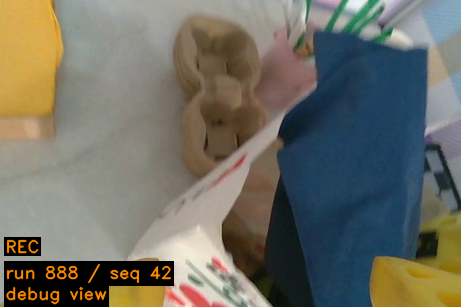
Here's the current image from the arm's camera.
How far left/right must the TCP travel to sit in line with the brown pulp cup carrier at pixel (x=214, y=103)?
2.3 inches left

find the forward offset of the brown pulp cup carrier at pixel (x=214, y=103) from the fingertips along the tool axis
12.3 inches

